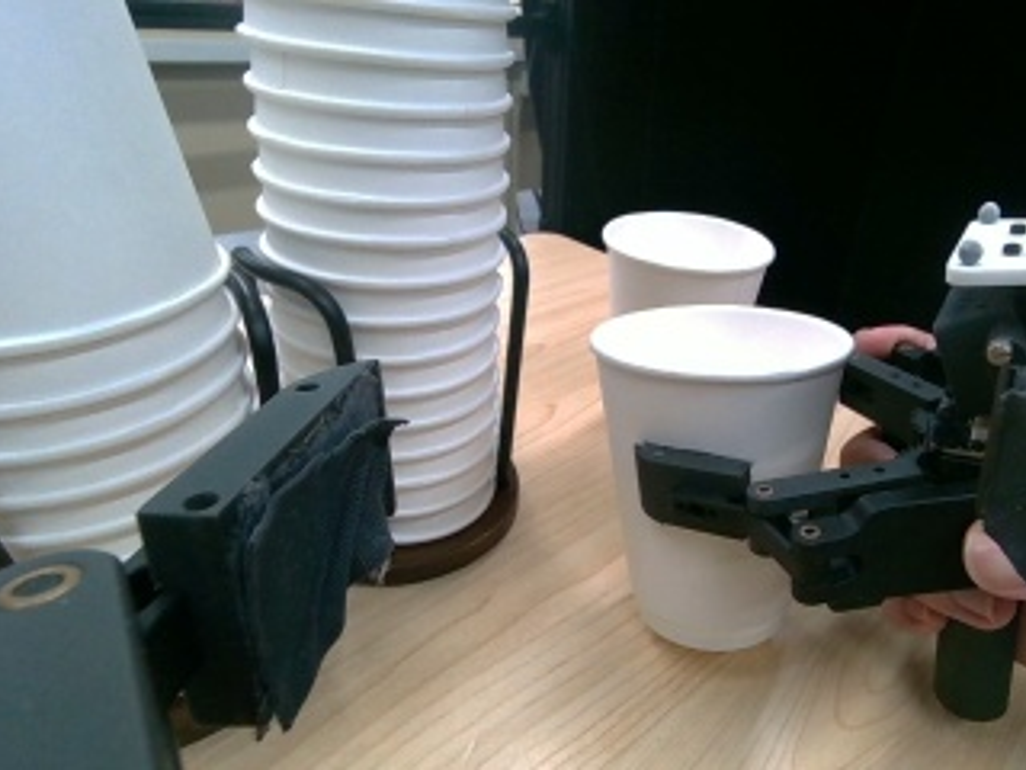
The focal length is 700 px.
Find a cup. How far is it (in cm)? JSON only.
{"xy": [684, 271], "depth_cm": 32.4}
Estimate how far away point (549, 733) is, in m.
0.234
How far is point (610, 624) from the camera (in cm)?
27.7
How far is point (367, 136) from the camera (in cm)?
20.9
